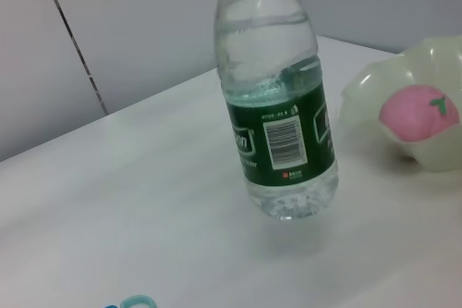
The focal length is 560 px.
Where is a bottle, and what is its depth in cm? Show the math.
Pixel: (269, 64)
Endpoints: (221, 83), (320, 67)
Span in the image = √((320 - 221)² + (83 - 67)²) = 100 px
Actual span ≈ 6.1 cm
Depth = focal length × actual span / span in the image = 560 × 6.1 / 100 = 34.2 cm
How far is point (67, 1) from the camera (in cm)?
84.0
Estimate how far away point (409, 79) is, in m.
0.588
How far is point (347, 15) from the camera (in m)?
0.818
